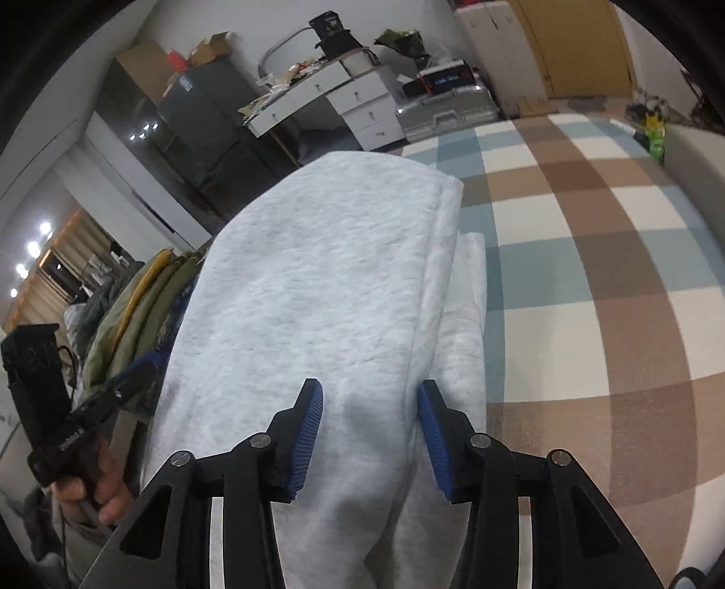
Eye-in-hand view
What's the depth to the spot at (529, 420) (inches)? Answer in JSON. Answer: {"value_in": 4.9}
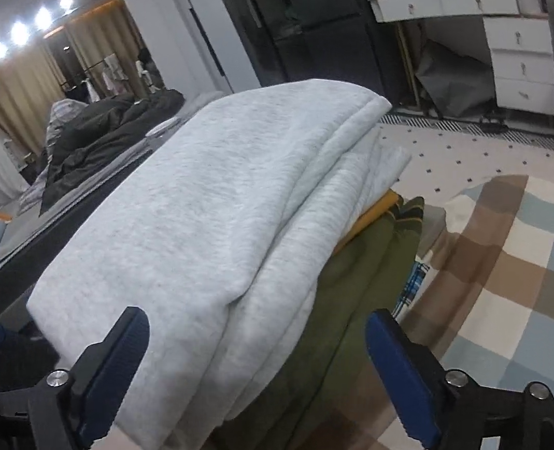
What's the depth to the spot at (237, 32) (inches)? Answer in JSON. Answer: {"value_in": 85.0}
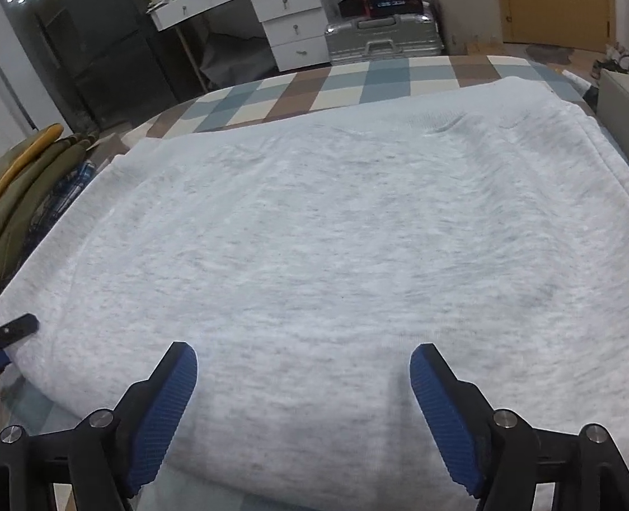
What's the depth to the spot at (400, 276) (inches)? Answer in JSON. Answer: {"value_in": 7.0}
